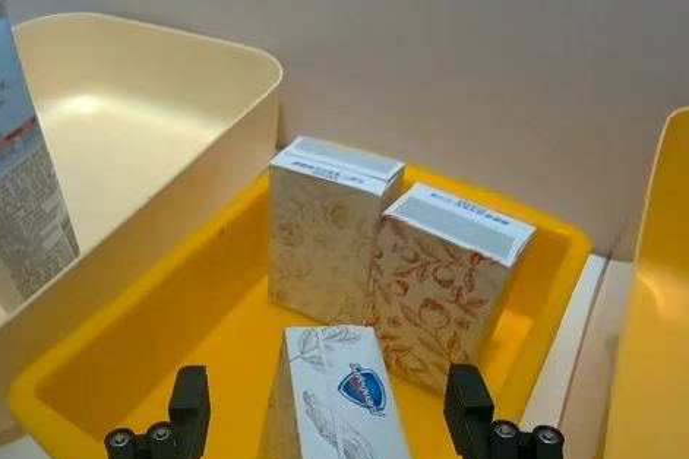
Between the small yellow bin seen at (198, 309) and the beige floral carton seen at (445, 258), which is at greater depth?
The small yellow bin
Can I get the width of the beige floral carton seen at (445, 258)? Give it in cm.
6.3 cm
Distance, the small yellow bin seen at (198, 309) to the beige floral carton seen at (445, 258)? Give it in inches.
5.4 in
